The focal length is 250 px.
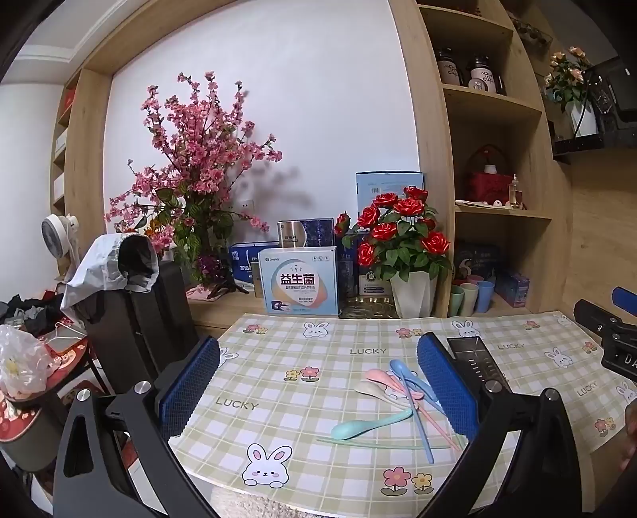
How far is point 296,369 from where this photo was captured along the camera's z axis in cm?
53.8

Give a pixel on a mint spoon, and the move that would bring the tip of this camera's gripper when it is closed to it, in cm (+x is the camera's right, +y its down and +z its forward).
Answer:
(370, 424), offset (9.4, 24.5, 22.5)

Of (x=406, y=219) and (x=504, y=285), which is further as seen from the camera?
(x=504, y=285)

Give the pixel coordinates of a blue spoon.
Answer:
(402, 369)

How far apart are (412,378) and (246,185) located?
104.8cm

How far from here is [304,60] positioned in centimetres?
88.0

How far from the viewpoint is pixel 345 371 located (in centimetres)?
51.9

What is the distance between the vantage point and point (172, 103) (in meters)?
0.782

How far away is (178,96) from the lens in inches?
41.76

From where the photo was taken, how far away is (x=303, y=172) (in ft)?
3.397

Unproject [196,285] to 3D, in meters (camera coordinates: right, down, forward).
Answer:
(-0.595, 0.102, 1.111)

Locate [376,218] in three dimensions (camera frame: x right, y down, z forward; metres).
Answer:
(0.164, -0.127, 0.656)

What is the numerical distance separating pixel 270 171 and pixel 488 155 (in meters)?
0.960

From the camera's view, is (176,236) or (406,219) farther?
(176,236)

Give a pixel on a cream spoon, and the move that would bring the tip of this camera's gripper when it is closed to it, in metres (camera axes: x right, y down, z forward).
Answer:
[374, 393], offset (0.116, 0.222, 0.304)

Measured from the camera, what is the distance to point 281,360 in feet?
1.875

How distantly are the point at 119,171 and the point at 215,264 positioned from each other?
1.237 meters

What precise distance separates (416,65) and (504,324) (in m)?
0.967

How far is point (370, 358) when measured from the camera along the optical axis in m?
0.559
